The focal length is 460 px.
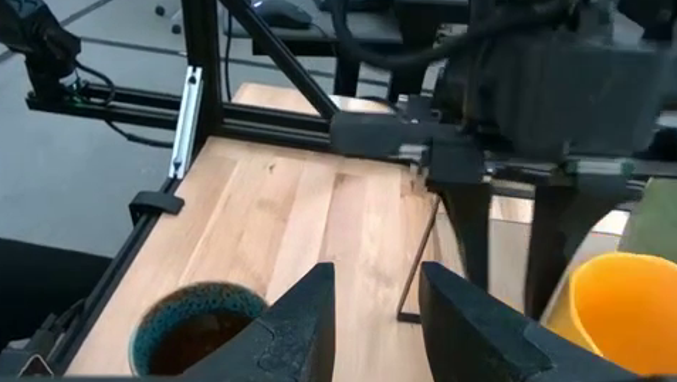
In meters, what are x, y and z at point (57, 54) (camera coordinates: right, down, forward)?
(-0.404, -0.196, 0.662)

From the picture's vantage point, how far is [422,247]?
1.801 ft

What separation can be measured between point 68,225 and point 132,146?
50.5cm

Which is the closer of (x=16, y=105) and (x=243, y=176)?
(x=243, y=176)

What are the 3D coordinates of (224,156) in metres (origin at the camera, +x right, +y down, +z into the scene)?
(-0.160, -0.048, 0.654)

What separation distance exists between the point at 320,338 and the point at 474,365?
0.025m

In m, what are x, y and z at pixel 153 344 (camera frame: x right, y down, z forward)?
(-0.130, 0.109, 0.323)

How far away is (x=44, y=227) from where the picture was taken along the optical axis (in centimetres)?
158.3

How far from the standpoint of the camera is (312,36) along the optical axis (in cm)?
88.3

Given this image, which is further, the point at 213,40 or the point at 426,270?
the point at 213,40

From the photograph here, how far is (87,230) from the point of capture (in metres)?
1.592

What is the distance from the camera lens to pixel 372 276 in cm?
51.3

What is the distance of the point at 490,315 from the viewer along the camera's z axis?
7.7 centimetres

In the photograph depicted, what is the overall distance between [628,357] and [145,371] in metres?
0.293

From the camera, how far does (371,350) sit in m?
0.440

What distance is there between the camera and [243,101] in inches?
30.04

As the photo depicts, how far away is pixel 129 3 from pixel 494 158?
377.3 centimetres

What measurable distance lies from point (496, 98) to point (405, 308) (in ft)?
1.085

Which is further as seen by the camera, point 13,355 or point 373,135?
point 13,355

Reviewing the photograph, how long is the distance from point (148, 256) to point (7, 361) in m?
0.174

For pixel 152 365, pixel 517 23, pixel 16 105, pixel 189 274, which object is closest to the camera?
pixel 517 23

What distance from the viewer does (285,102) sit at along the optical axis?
30.28 inches

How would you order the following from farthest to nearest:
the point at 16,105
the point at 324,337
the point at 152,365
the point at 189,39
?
the point at 16,105 > the point at 189,39 > the point at 152,365 > the point at 324,337
